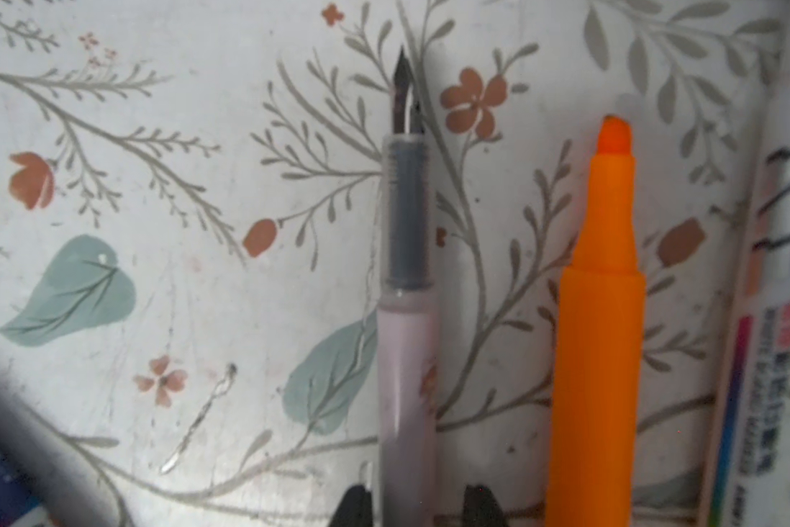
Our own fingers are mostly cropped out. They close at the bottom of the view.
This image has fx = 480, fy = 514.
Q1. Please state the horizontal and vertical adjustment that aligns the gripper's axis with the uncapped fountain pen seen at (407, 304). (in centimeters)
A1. left 0.1cm, then up 3.5cm

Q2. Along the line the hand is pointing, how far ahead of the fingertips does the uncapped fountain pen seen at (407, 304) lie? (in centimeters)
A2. ~1.6cm

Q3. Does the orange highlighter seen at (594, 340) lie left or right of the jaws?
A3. right

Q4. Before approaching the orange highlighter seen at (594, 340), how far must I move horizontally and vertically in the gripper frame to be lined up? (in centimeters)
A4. right 3.2cm, then up 3.4cm

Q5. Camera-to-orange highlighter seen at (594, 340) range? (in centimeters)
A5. ~8.6cm

